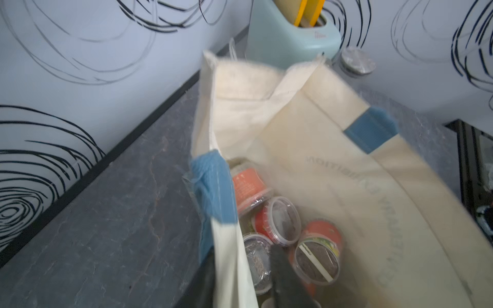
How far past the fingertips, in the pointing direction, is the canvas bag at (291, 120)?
0.18 m
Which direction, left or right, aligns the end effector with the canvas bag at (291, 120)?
Right
